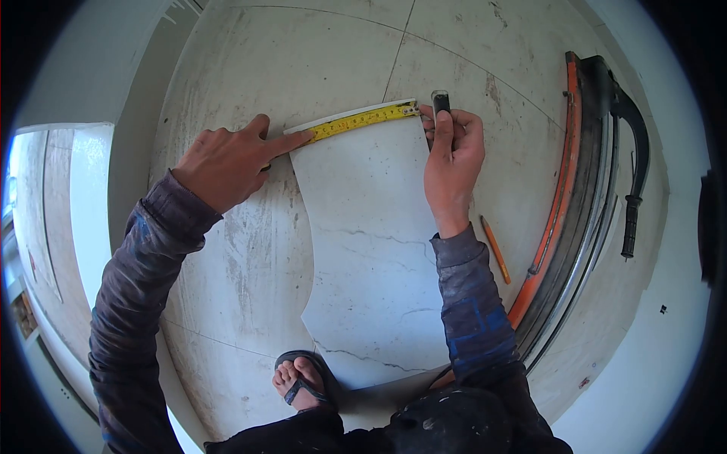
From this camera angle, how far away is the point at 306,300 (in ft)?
1.134

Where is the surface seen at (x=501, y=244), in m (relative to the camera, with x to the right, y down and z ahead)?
(0.252, 0.028, 0.363)

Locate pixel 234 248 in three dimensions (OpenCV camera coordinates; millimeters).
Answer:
(-189, 29, 311)

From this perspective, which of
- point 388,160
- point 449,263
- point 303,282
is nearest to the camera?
point 449,263

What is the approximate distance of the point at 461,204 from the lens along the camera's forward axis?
0.789 feet

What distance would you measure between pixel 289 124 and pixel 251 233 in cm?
16.1

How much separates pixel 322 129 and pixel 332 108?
1.43 inches

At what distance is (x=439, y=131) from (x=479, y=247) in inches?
5.59

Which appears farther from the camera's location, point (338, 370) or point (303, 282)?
point (338, 370)

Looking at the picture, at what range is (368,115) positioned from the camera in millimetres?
271

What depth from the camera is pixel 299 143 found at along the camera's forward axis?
0.252 meters

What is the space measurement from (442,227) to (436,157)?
0.079 m

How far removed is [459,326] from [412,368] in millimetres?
209

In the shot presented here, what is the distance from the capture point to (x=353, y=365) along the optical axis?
0.389 m

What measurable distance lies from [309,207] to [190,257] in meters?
0.226

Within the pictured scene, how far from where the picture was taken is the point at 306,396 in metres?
0.349

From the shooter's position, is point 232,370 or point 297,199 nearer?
point 297,199

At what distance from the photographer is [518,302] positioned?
39.7 cm

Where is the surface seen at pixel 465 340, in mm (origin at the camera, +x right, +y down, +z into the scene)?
(138, 147, 261)

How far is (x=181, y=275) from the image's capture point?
0.309 meters

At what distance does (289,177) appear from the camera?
29.5cm

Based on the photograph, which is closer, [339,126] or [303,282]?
[339,126]

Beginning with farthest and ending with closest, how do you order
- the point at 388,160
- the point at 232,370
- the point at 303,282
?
1. the point at 232,370
2. the point at 303,282
3. the point at 388,160
